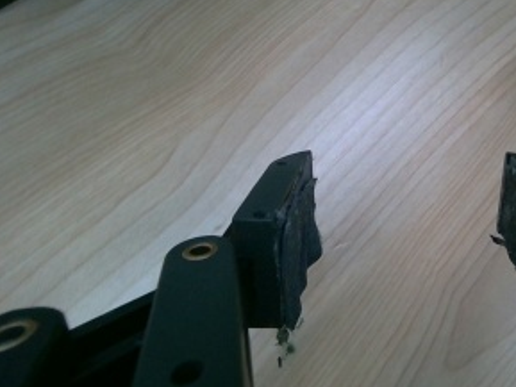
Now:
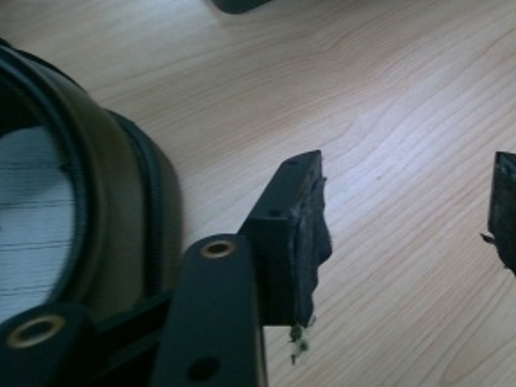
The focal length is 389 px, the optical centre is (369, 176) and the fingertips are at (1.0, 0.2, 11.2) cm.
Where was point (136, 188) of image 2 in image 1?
out of view
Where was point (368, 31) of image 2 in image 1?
[193, 8]
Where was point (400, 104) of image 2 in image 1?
[246, 107]
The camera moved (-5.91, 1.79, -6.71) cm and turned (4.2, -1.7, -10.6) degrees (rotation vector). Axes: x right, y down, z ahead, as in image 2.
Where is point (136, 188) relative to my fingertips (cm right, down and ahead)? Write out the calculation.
Same point in image 1: out of view, so can't triangulate
Depth ~ 12.9 cm
Right of the camera = (x - centre x) * depth / focal length = (136 - 369) * 12.9 / 389 = -7.7 cm
Down from the camera = (y - centre y) * depth / focal length = (188 - 176) * 12.9 / 389 = 0.4 cm
From the fingertips = (right, down, depth) - fingertips = (-7.7, 0.4, 12.9) - (1.0, 0.2, 11.2) = (-8.7, 0.2, 1.7) cm
Between the fingers? no
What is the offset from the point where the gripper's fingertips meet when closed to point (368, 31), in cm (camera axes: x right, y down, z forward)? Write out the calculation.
Same point in image 1: (193, 8)
Lens distortion: small
Without the rotation = (193, 8) rotated by (-4.2, 1.7, 10.6) degrees = (242, 16)
Shift in x = 242 - 368 = -126 px
Pixels from centre = 242 - 369 = -127 px
Depth = (focal length * move right - pixels from centre * move ahead) / shift = (389 * (-5.91) - (-127) * (-6.71)) / (-126) = (-2298.99 - 852.17) / (-126) = -3151.16 / (-126) = 25.0 cm
Right of the camera = (x - centre x) * depth / focal length = (368 - 369) * 25.0 / 389 = -0.1 cm
Down from the camera = (y - centre y) * depth / focal length = (31 - 176) * 25.0 / 389 = -9.3 cm
From the fingertips = (right, down, depth) - fingertips = (-0.1, -9.3, 25.0) - (1.0, 0.2, 11.2) = (-1.1, -9.5, 13.8) cm
Between the fingers? no
